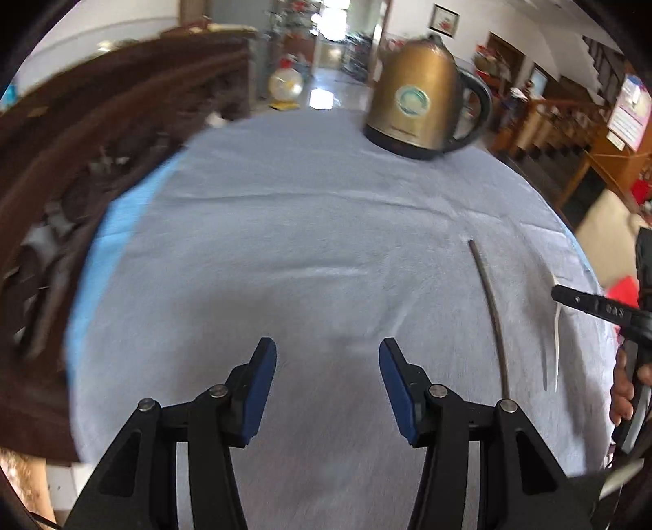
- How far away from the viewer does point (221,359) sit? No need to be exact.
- 157 millimetres
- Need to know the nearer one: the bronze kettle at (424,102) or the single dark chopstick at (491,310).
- The single dark chopstick
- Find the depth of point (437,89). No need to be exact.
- 273 millimetres
